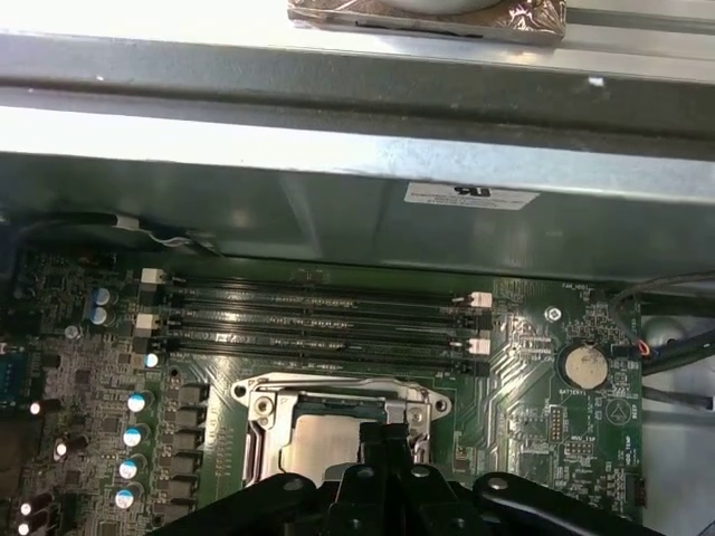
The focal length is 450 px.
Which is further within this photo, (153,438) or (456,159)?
(153,438)

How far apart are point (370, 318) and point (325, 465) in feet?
0.223

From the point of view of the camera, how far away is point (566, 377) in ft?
0.673

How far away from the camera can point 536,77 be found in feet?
0.219

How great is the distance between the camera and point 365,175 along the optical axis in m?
0.066

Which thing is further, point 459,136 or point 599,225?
point 599,225

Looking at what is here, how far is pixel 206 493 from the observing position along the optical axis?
0.200 metres

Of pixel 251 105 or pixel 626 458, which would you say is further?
pixel 626 458

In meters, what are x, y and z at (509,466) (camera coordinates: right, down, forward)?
(0.072, 0.090, 0.204)

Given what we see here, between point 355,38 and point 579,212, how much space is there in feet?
0.646

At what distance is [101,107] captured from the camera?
2.63 inches

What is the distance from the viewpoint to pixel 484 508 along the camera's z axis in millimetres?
106

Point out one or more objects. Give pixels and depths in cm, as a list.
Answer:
- cpu [318,447]: 19.6 cm
- case wall [336,212]: 13.2 cm
- cover [263,412]: 19.9 cm

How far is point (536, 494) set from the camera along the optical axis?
104 millimetres

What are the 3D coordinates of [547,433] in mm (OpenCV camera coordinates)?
(91, 75, 206)

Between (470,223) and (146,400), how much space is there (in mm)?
162

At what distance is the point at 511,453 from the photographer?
20.5 cm

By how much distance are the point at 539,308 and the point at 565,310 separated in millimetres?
13
